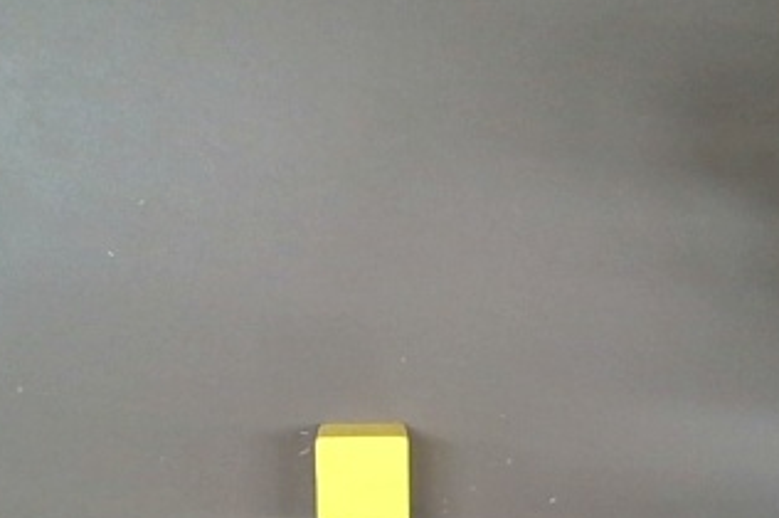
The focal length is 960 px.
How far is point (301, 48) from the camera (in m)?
0.53
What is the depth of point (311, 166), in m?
0.54
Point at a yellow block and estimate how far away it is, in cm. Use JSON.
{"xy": [361, 457], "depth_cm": 51.0}
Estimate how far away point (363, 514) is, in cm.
51.4
